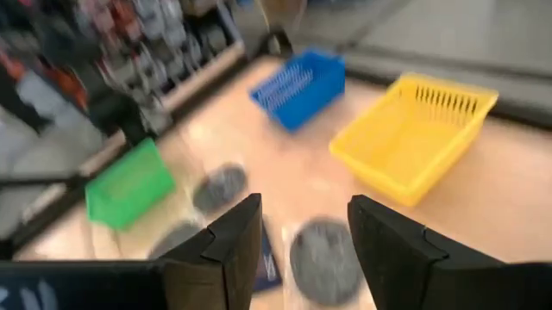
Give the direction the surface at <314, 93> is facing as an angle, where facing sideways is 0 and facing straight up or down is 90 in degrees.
around 9 degrees

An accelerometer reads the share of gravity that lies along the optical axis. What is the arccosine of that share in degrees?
around 49 degrees

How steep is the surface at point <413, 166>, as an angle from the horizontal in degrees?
around 2 degrees

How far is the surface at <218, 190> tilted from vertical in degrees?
around 89 degrees

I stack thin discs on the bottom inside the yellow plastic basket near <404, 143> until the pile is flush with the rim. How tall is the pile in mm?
around 51 mm

